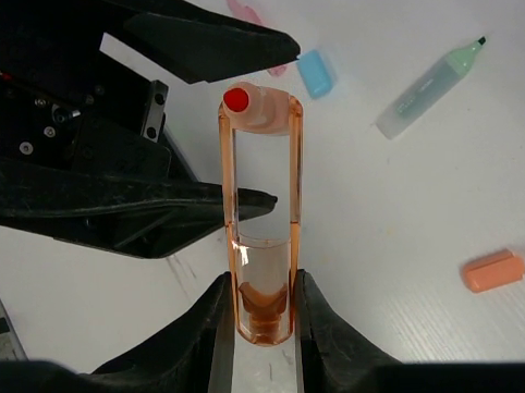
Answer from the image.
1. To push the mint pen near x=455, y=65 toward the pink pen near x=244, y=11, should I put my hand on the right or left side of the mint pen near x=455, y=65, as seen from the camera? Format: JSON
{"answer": "right"}
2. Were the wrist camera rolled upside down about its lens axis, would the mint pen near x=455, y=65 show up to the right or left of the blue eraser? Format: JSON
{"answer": "left"}
